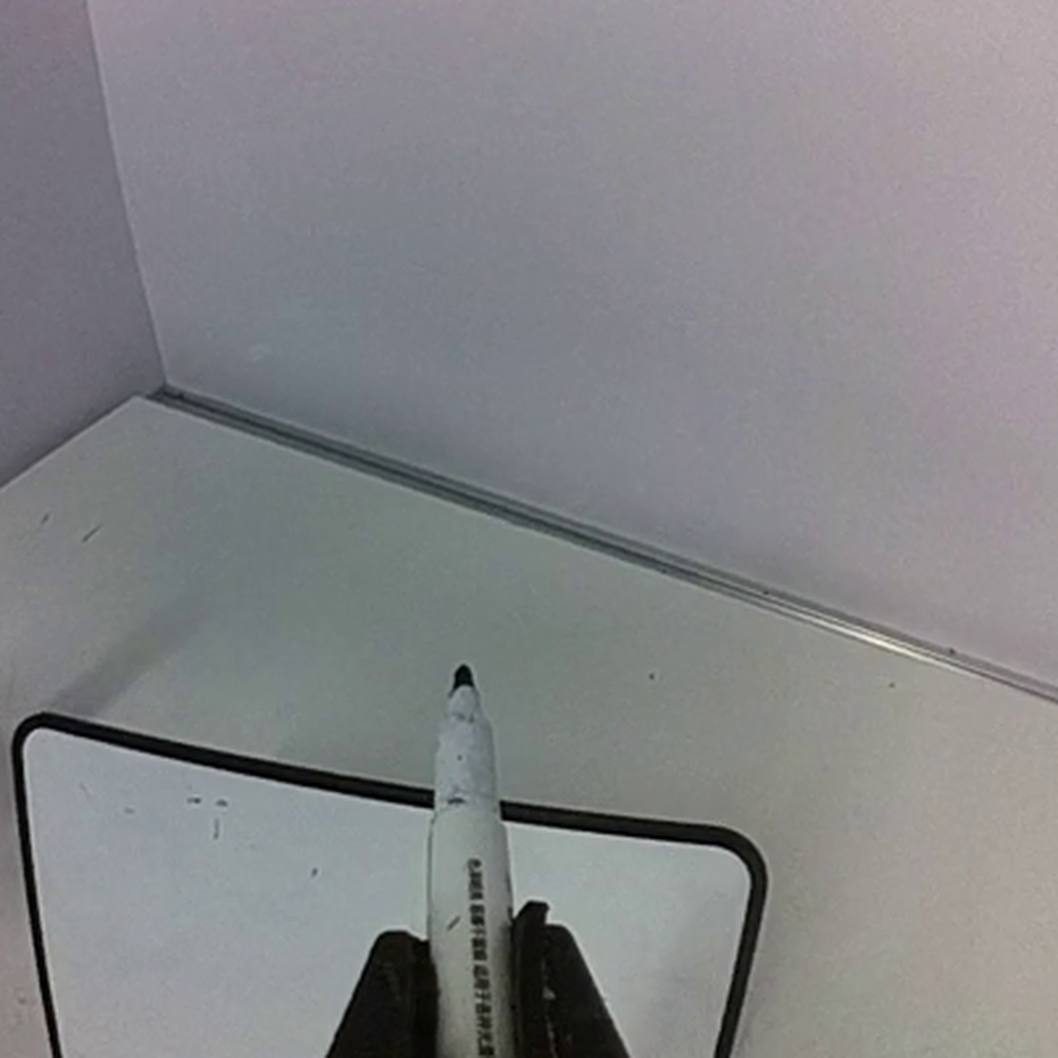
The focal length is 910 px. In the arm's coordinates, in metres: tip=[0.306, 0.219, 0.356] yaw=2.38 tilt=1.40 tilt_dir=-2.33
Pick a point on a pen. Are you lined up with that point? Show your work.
Pen: pixel (469, 854)
Going straight down, the gripper lands at: (488, 968)
Offset right in the picture ~ -0.002 m
Offset up in the picture ~ 0.013 m
Picture right, in the arm's axes = (cos(yaw), sin(yaw)) = (cos(2.38), sin(2.38)) = (-0.724, 0.690)
Picture up, in the arm's axes = (-sin(yaw), cos(yaw)) = (-0.690, -0.724)
Move = offset right * picture right + offset up * picture up = -0.002 * (-0.724, 0.690) + 0.013 * (-0.690, -0.724) = (-0.008, -0.011) m
Goal = tip + move = (0.306, 0.219) + (-0.008, -0.011) = (0.298, 0.208) m
Distance to move = sqrt((-0.008)**2 + (-0.011)**2) = 0.014 m
Lined up (within 0.02 m)? 0.014 < 0.02, so yes
